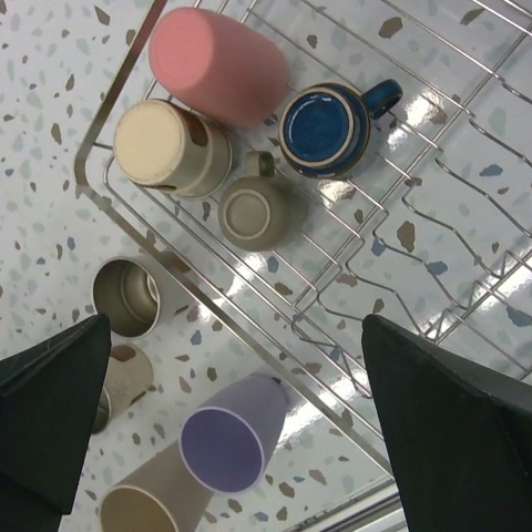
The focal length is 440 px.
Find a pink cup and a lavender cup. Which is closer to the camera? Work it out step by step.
Pink cup: pixel (215, 67), depth ≈ 28.4 cm
Lavender cup: pixel (231, 442), depth ≈ 40.8 cm
Depths: 28.4 < 40.8
Closer to the camera: pink cup
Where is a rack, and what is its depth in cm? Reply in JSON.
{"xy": [452, 222], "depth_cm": 35.8}
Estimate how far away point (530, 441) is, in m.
0.060
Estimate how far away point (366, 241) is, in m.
0.388
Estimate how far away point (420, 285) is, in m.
0.376
